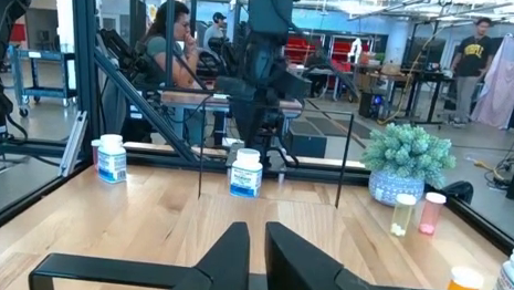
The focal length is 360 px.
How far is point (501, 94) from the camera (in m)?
4.07
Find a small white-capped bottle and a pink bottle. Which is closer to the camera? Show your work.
Small white-capped bottle: at (112, 153), depth ≈ 66.4 cm
Pink bottle: at (433, 198), depth ≈ 54.3 cm
Compare the depths: 54.3 < 66.4
Closer: pink bottle
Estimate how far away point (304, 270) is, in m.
0.08
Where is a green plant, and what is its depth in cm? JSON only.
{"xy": [407, 153], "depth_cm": 60.1}
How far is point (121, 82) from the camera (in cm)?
75.7
